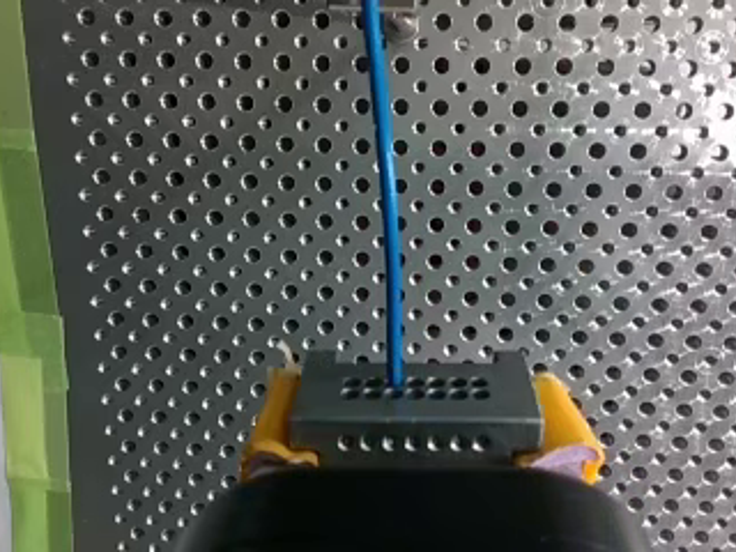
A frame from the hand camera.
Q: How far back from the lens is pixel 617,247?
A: 358 mm.
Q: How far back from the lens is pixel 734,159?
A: 340 mm.
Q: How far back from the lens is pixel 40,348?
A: 413 mm.
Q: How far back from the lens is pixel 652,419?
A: 379 mm.
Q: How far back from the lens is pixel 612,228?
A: 356 mm.
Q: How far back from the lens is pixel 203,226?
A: 382 mm.
